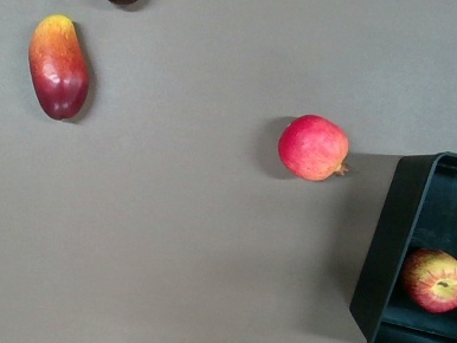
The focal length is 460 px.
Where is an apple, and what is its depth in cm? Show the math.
Pixel: (437, 282)
Opposite edges: (414, 300), (455, 259)
Size in pixels = √((455 − 414)² + (300 − 259)²) = 58 px
Real size ≈ 6.8 cm
Distance = focal length × real size / size in pixels = 460 × 6.8 / 58 = 53.9 cm
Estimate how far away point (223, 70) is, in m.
0.575
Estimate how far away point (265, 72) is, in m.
0.573
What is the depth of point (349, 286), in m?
0.623
